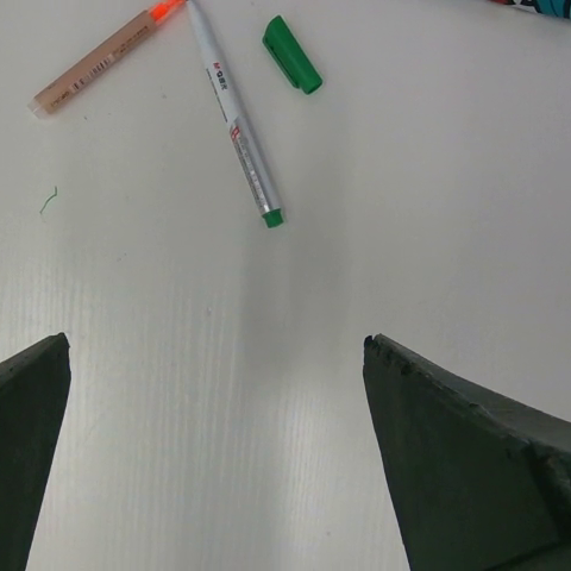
Reading the image from its top edge downward, does the green-ended pen at x=249, y=151 come before the orange pen at x=132, y=35? Answer: No.
Suppose a detector swapped the horizontal pixel positions of the orange pen at x=132, y=35 and the green cap at x=280, y=41, with x growing rightward. Would the x-value it gives the green cap at x=280, y=41 be too large or too small? Answer: Too small.
Using pixel coordinates with the origin at the top-left corner, does the green cap at x=280, y=41 have a larger x value than the orange pen at x=132, y=35? Answer: Yes.
If this picture were rotated 90 degrees clockwise, which of the green-ended pen at x=249, y=151 or the green cap at x=280, y=41 would be further left? Answer: The green-ended pen.
